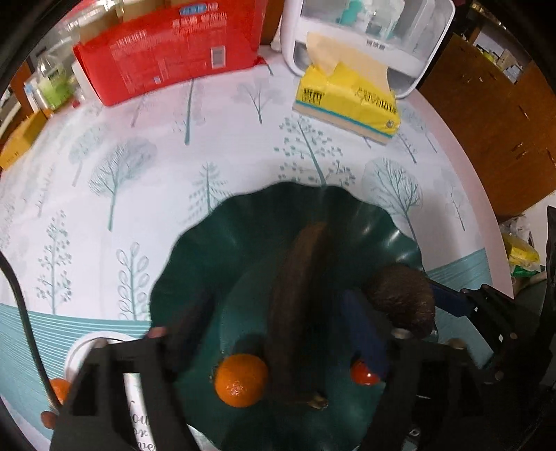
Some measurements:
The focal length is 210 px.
Guess how far pixel [264, 75] is from the lens. In metres, please. Roughly is fine. Return JSON. -> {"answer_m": 0.27}
Pixel [453, 254] and pixel [403, 98]: how much farther off is the second one, in metres? Roughly is fine. Return JSON. -> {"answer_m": 0.12}
Give me the range from the camera to pixel [195, 165]. In metres, please. Roughly is fine. Return JSON. -> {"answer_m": 0.20}
From where this photo was taken, how far away is pixel [148, 166], in metres? Roughly is fine. Return JSON. -> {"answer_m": 0.19}
Out of pixel [403, 203] and pixel [95, 212], which is closer in? Return JSON. -> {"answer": "pixel [95, 212]"}
